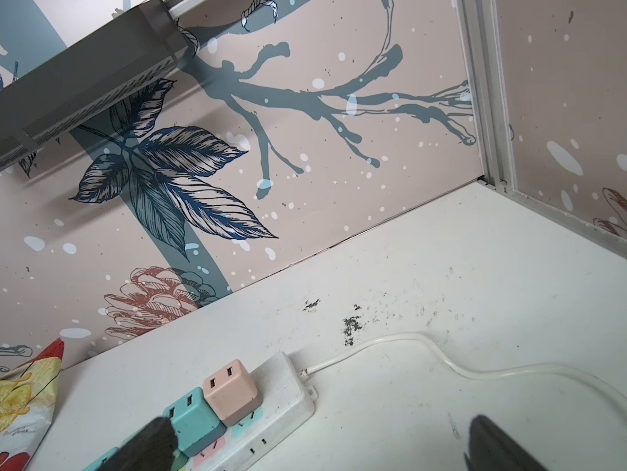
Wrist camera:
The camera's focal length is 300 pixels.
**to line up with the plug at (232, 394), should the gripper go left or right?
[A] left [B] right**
[A] left

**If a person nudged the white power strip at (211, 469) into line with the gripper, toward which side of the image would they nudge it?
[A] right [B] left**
[A] right

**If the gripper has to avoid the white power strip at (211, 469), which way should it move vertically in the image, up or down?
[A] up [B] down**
[A] up

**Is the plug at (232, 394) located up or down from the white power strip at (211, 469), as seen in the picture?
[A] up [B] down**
[A] up

